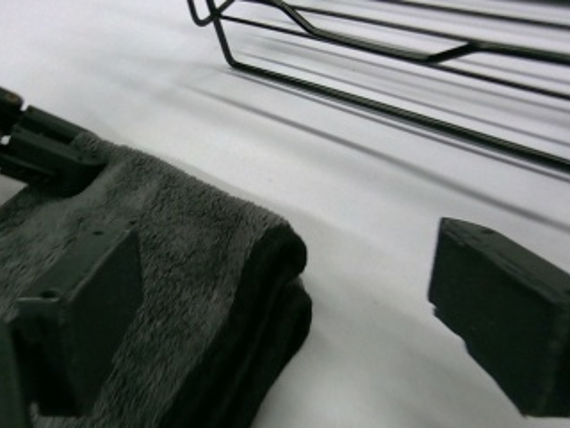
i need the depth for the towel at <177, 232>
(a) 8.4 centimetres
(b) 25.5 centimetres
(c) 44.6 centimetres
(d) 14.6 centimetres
d
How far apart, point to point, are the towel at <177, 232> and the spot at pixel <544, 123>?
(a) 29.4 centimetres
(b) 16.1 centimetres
b
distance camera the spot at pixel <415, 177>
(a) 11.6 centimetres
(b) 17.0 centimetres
b
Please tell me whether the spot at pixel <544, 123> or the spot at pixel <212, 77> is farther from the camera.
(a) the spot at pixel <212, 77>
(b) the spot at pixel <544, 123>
a
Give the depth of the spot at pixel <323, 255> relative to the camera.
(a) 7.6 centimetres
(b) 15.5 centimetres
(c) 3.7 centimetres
b
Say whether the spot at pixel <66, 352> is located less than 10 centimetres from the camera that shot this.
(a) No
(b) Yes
b
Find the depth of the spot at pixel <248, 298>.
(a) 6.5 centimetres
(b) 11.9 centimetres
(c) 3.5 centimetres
b
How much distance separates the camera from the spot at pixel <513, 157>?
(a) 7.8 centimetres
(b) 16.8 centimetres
b
